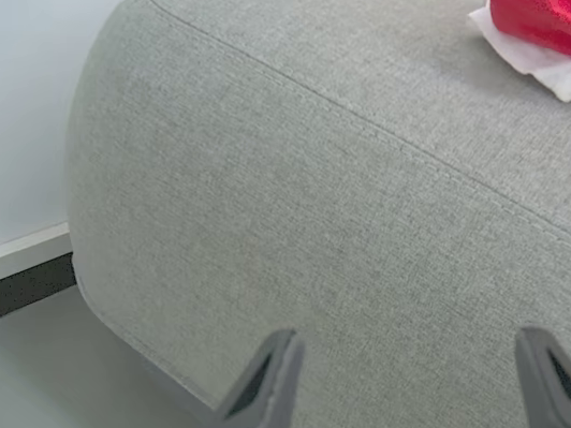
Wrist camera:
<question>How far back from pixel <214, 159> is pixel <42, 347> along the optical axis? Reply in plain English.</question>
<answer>22.0 cm more distance.</answer>
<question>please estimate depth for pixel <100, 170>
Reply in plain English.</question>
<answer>34.1 cm from the camera.</answer>
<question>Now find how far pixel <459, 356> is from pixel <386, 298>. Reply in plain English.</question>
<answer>4.2 cm</answer>
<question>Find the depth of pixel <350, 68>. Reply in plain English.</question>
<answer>It's about 27.3 cm away.</answer>
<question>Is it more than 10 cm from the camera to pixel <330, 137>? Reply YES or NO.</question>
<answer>YES</answer>
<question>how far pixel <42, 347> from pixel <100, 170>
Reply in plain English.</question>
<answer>Around 24.4 cm.</answer>
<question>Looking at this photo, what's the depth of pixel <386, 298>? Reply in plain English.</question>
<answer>About 23.4 cm.</answer>
